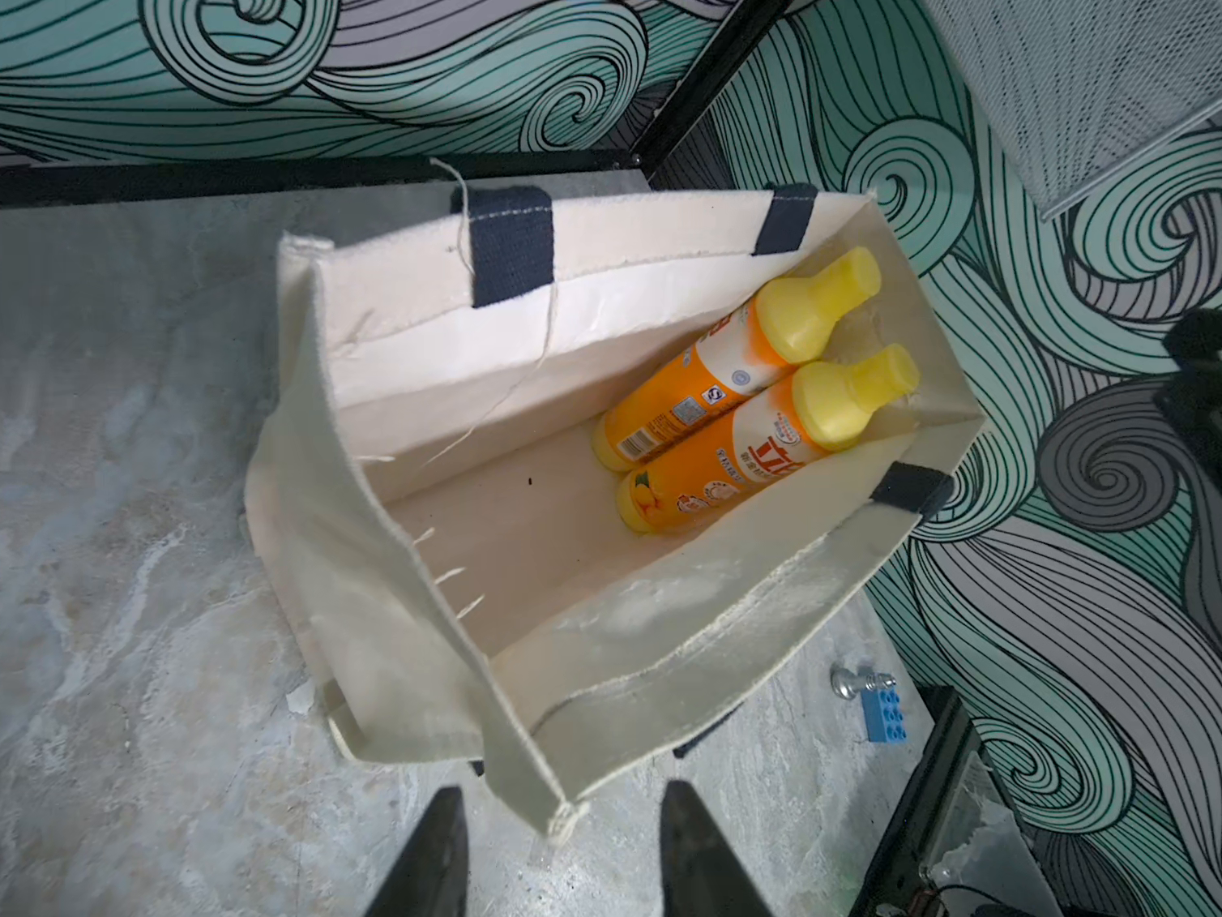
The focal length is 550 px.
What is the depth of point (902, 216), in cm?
55.1
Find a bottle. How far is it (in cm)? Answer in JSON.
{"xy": [770, 337], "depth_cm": 32.6}
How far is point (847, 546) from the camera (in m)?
0.250
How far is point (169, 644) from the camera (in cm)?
29.0
